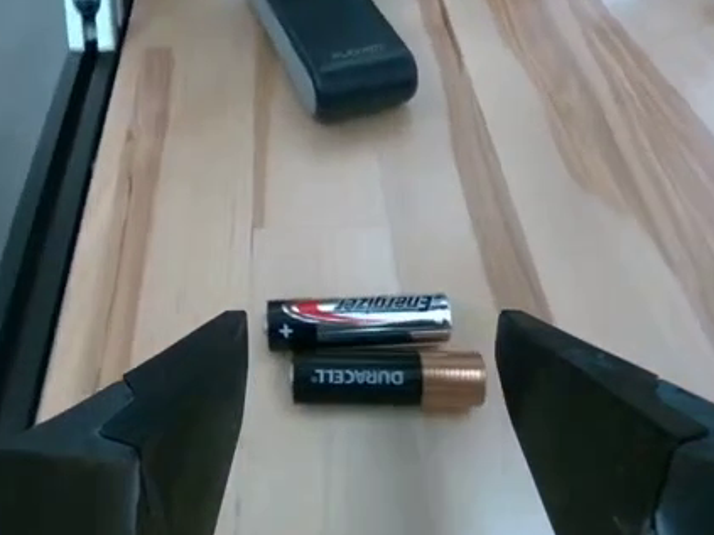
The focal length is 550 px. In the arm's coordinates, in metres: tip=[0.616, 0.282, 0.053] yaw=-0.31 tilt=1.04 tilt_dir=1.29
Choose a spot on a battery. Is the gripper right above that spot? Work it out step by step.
Battery: pixel (382, 321)
Going straight down, the gripper lands at: (364, 408)
Gap right in the picture ≈ 0.006 m
Gap up in the picture ≈ 0.021 m
Picture right, in the arm's axes = (cos(yaw), sin(yaw)) = (cos(-0.31), sin(-0.31)) = (0.952, -0.305)
Picture up, in the arm's axes = (-sin(yaw), cos(yaw)) = (0.305, 0.952)
Move = gap right · picture right + gap up · picture up = 0.006 · (0.952, -0.305) + 0.021 · (0.305, 0.952) = (0.012, 0.018) m
Goal = tip + move = (0.616, 0.282) + (0.012, 0.018) = (0.628, 0.300) m
Length of the move = √(0.012² + 0.018²) = 0.022 m
Lined up (within 0.02 m)? 0.022 ≥ 0.02, so no
